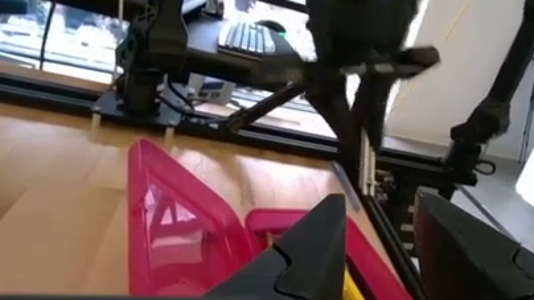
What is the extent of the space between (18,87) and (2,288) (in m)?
0.429

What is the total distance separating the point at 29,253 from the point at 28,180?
13.1 centimetres

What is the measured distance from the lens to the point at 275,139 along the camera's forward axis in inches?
30.09

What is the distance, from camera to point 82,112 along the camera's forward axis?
0.713 meters

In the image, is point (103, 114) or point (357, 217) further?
point (103, 114)

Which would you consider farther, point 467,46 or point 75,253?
point 467,46

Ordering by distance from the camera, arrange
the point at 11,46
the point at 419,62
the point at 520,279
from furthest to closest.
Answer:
1. the point at 11,46
2. the point at 419,62
3. the point at 520,279

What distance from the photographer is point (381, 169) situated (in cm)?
79.8

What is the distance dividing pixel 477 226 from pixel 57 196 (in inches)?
20.23

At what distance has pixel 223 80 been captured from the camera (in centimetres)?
102.3

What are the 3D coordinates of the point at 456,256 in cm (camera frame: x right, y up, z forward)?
(3.2, -1.8, 6.9)

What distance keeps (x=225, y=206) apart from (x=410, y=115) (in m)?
3.097

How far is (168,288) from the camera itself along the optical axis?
414 millimetres

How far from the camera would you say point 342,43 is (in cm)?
37.3

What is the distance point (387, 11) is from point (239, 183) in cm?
35.2

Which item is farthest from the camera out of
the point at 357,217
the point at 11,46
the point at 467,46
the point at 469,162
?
the point at 467,46

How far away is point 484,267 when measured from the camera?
61 millimetres

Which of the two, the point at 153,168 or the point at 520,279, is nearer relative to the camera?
the point at 520,279

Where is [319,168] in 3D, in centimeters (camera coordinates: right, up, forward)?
(9.4, -3.2, 74.8)

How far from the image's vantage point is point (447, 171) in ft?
2.674

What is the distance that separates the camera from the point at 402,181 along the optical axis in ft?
2.643

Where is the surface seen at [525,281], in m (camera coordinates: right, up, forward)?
(0.037, -0.019, 0.056)

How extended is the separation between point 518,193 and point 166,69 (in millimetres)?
3505
